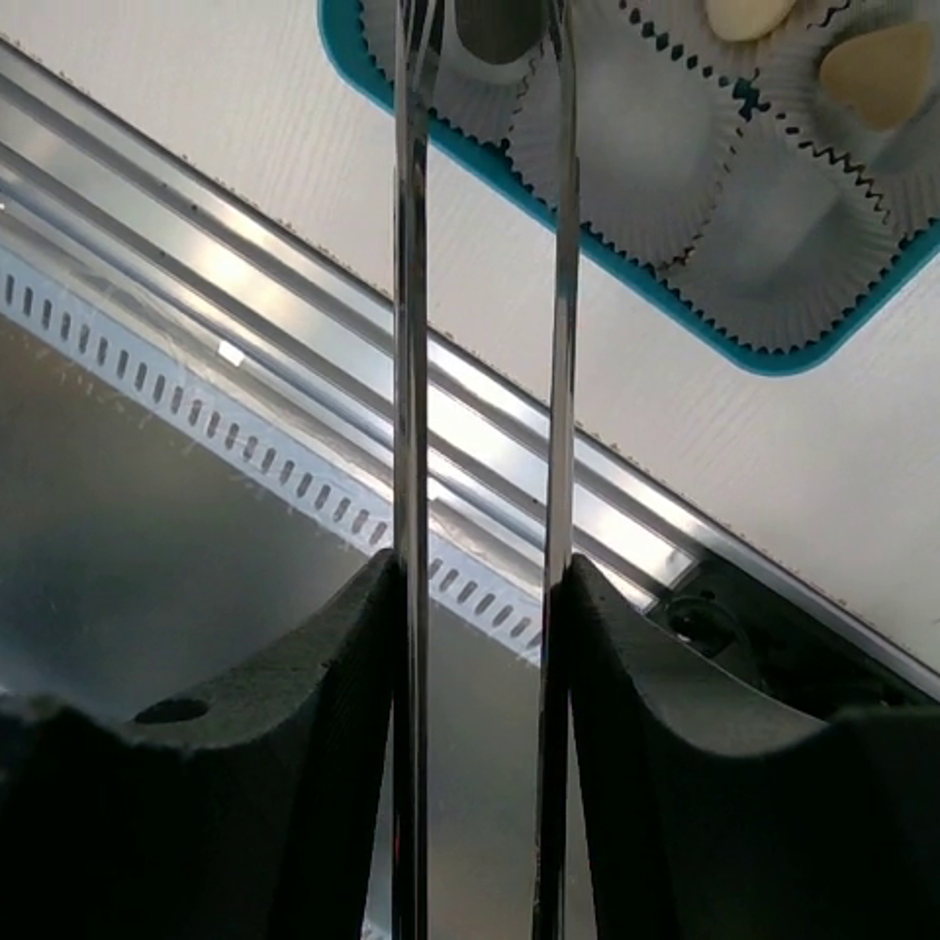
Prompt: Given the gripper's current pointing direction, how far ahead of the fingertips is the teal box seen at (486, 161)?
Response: 14 cm

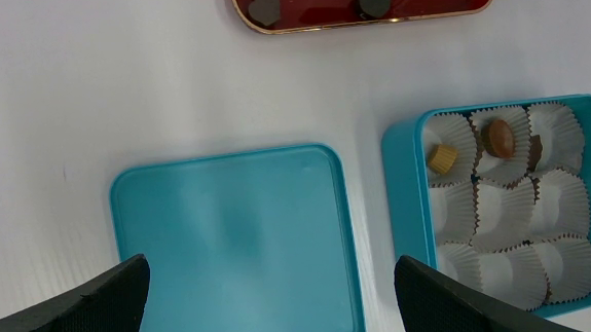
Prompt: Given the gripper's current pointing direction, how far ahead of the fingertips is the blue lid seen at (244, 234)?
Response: 12 cm

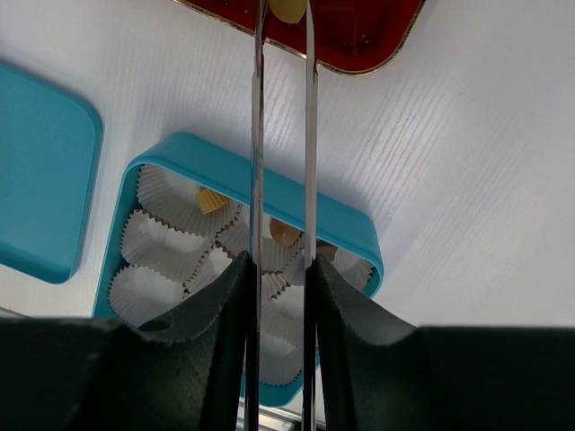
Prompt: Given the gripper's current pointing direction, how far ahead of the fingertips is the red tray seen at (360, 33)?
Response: 14 cm

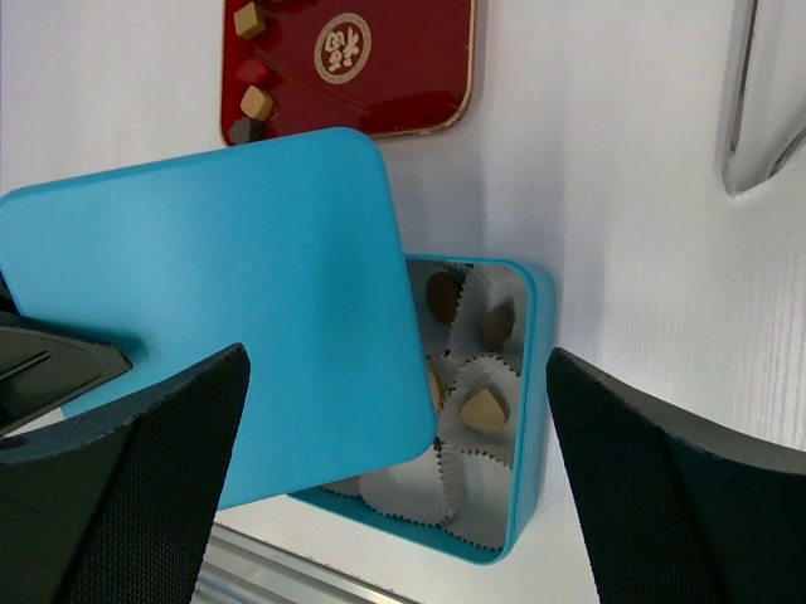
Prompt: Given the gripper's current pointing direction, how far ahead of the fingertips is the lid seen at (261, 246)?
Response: 9 cm

